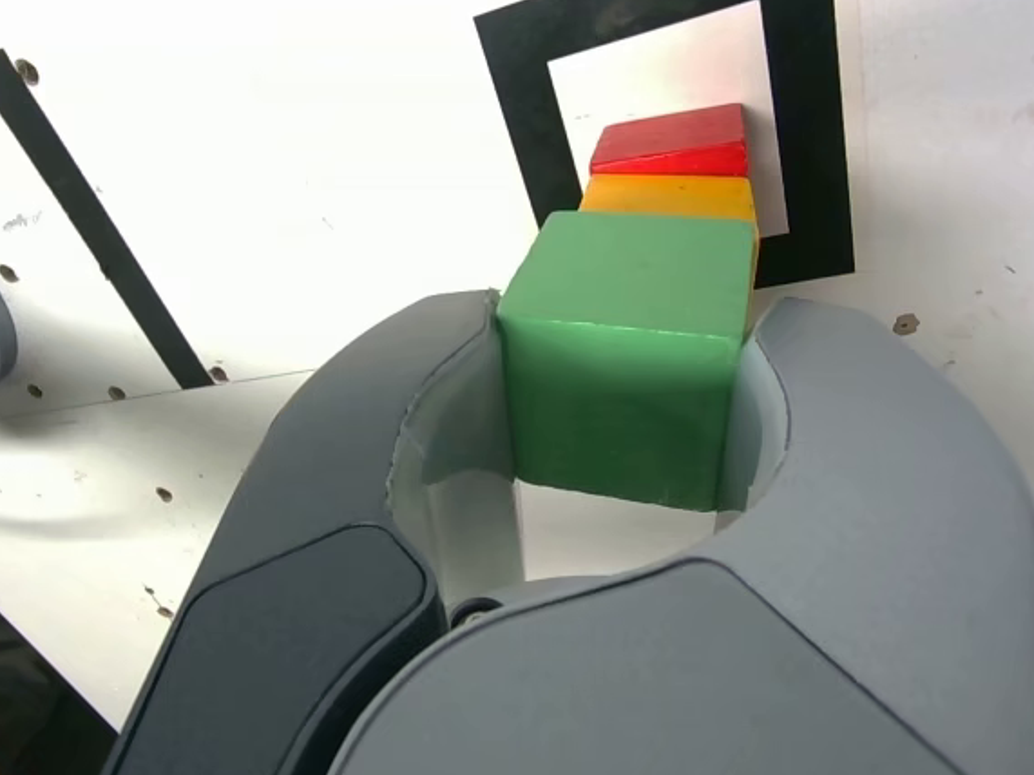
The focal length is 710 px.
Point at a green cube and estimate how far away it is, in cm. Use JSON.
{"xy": [623, 305], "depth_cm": 10.8}
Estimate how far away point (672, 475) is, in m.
0.114
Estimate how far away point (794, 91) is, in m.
0.202
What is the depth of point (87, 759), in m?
0.700
